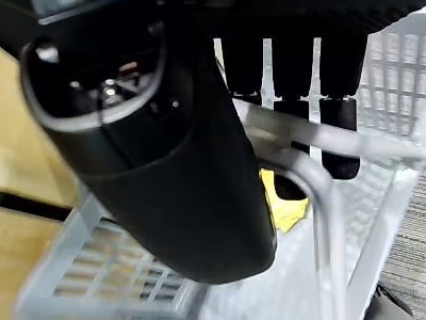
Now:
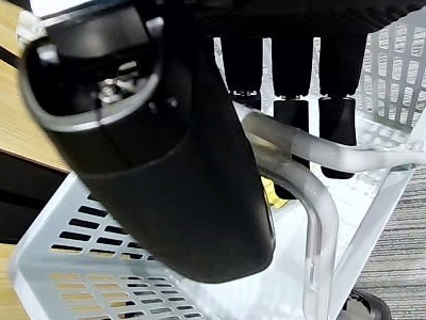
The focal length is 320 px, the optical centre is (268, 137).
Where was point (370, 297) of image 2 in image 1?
[396, 297]
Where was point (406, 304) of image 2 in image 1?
out of view
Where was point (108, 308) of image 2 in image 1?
hidden
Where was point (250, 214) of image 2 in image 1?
on the gripper
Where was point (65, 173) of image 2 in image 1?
hidden
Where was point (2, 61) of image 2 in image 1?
out of view
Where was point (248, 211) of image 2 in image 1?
on the gripper
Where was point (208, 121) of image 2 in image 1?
on the gripper
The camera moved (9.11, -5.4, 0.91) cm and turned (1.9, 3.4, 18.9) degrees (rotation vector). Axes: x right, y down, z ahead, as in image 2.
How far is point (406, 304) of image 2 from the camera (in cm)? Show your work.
Same point in image 1: out of view, so can't triangulate
Estimated depth ≈ 52.3 cm
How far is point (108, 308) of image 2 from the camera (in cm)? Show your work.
Same point in image 1: hidden, so can't triangulate
Estimated depth ≈ 30.0 cm
